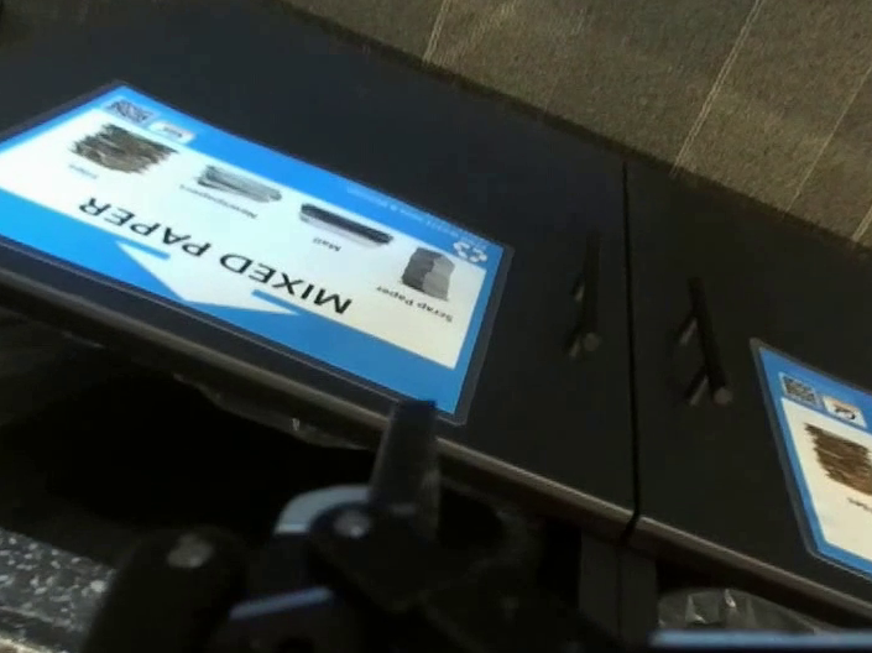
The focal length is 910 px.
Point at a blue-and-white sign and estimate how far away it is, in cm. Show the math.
Position in the image: (168, 207)
Edge pixels: (5, 140), (486, 330)
Apparent size = √((486 - 5)² + (330 - 140)²) = 517 px
True size ≈ 27.9 cm
Depth = focal length · true size / apparent size = 910 · 27.9 / 517 = 49.1 cm
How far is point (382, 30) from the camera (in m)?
1.004
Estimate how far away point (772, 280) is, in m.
0.796
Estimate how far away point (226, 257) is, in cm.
47.4
